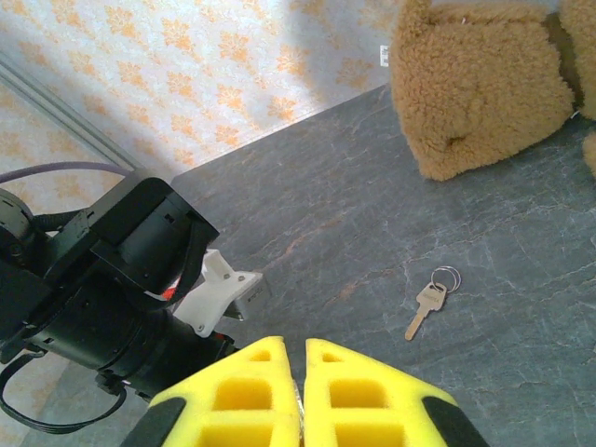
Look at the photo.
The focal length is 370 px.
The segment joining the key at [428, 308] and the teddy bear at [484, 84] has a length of 17.9 centimeters.
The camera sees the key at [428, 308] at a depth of 29.1 centimeters.
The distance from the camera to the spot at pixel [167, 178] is 87.8 centimeters.
